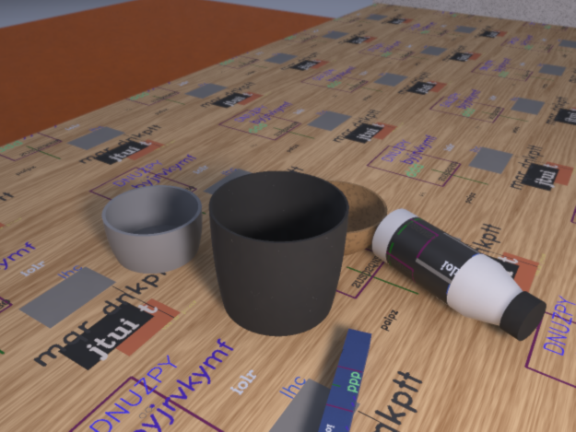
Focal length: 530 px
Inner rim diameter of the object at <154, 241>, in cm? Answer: 7.2
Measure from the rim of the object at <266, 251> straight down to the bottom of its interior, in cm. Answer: 7.8
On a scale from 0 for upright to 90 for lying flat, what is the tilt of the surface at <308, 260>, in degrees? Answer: 1
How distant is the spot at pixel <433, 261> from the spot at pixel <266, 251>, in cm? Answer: 13.0
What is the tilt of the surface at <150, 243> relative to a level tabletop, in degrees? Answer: 89
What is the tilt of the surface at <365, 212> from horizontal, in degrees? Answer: 62
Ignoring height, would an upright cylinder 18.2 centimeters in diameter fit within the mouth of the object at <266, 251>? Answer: no
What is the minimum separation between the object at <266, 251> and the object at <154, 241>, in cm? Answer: 3.3
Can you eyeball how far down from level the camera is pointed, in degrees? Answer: 32
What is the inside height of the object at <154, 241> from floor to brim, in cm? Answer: 3.7
